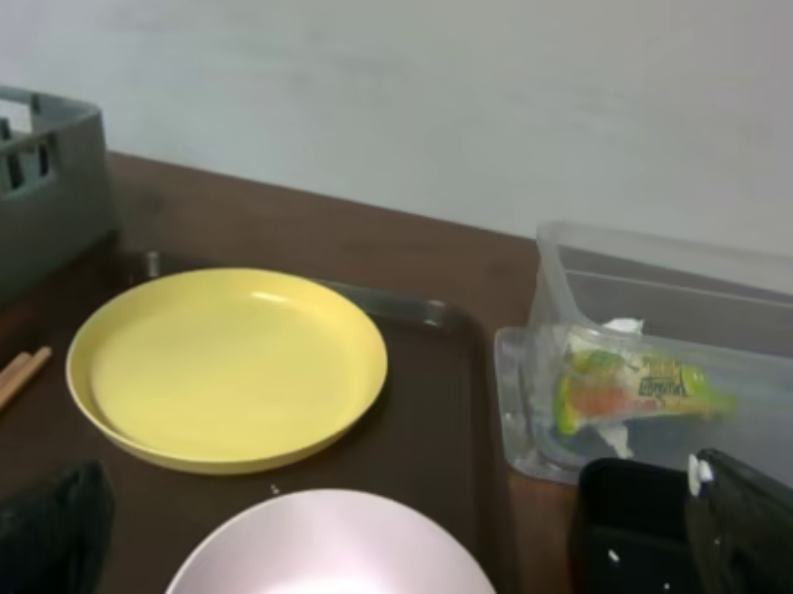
<question>Would the gripper have to move left or right to meet the yellow plate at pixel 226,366?</question>
<answer>left</answer>
<question>Relative to the gripper, is the black tray at pixel 415,454 on the left?</question>
<answer>no</answer>
<question>How far is the black tray at pixel 415,454 in front of your fingers, counting only the gripper's forward direction?</question>
<answer>18.6 centimeters</answer>
<question>I want to know how far the yellow plate is from the camera.</question>
<answer>36.2 centimeters</answer>
